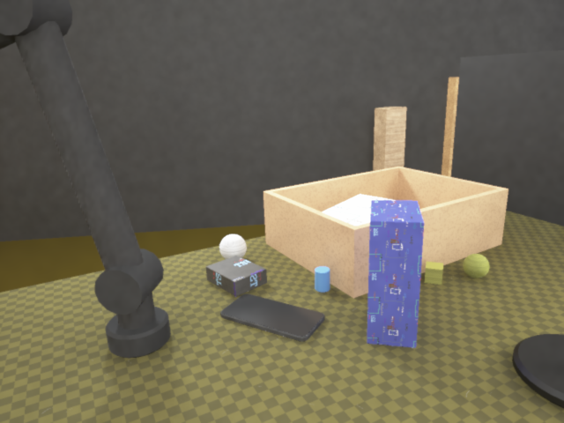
- How far from the camera would you say the ball at (233, 246) is? Give it in centimetres. Reply in plain English.
- Somewhere near 83.4 centimetres.
- Is it point (533, 136) or the phone at (274, 316) that's closer to the camera? Reply in plain English.
- The phone at (274, 316) is nearer.
- Does the gap between the lens and the box at (394, 272) exceed 90 centimetres? True or false?
- False.
- What depth does the camera see point (256, 417) at? Give it in centimetres. Reply in plain English.
- About 46.3 centimetres.
